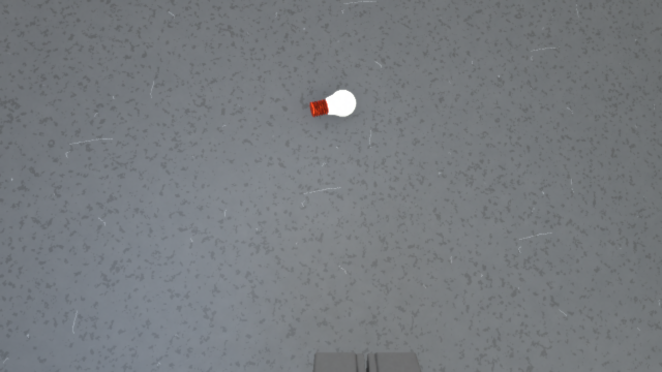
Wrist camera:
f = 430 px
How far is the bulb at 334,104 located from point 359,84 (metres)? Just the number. 0.04
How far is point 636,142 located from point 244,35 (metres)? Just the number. 0.34
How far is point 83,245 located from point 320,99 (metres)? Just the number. 0.20
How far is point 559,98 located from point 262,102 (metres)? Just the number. 0.25
